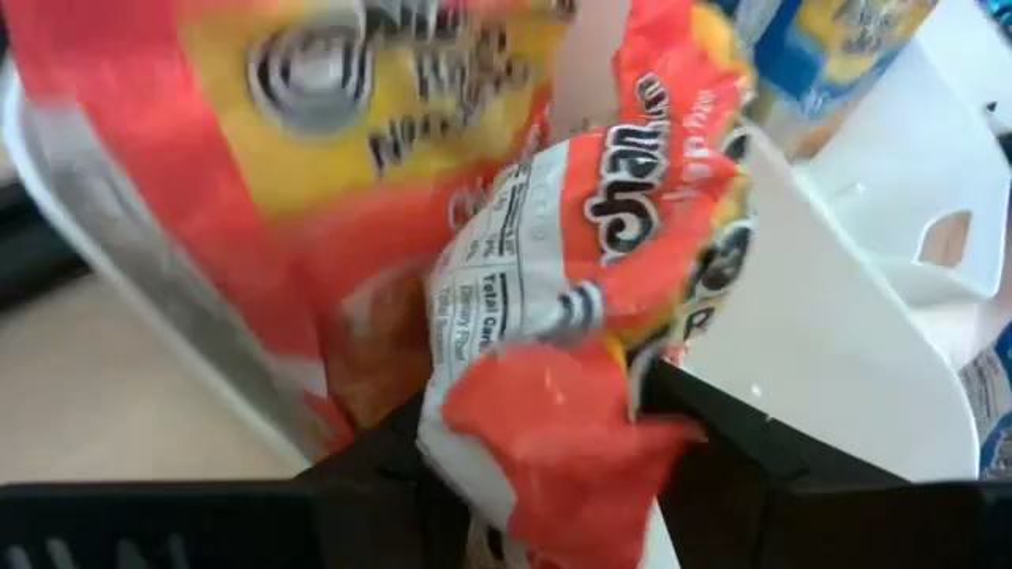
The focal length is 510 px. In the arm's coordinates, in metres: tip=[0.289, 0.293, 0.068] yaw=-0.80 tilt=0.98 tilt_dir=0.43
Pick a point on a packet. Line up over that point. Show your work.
Packet: at (560, 286)
Going straight down, the gripper lands at: (558, 379)
Offset right in the image ≈ -0.024 m
Offset up in the image ≈ -0.005 m, after correcting for the viewing angle (in raw pixels, the point is above the landing spot)
Image right, in the arm's axes = (cos(yaw), sin(yaw)) = (cos(-0.80), sin(-0.80)) = (0.697, -0.717)
Image up, in the arm's axes = (-sin(yaw), cos(yaw)) = (0.717, 0.697)
Move = offset right · image right + offset up · image up = -0.024 · (0.697, -0.717) + (-0.005) · (0.717, 0.697) = (-0.020, 0.014) m
Target = tip + move = (0.289, 0.293) + (-0.020, 0.014) = (0.269, 0.307) m
Distance to move = √((-0.020)² + 0.014²) = 0.024 m
Lined up to begin with (within 0.02 m)? 0.024 ≥ 0.02, so no
